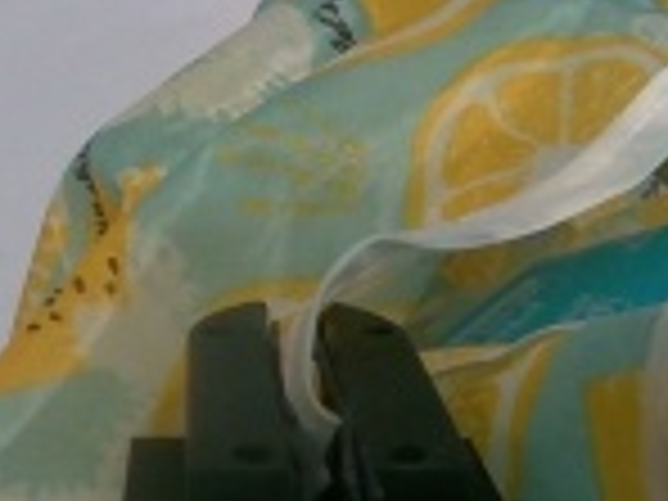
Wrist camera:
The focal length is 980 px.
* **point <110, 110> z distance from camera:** 0.340 m
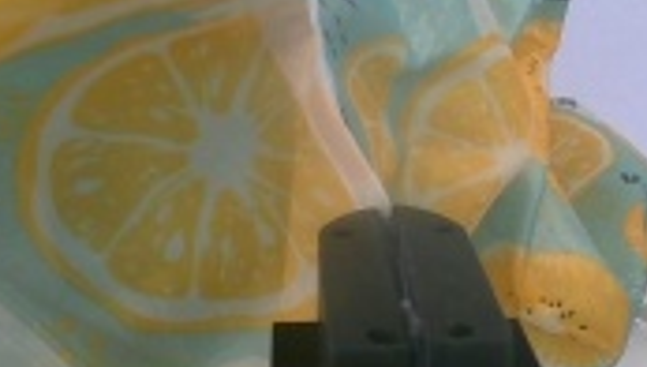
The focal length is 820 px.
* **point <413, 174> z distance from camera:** 0.157 m
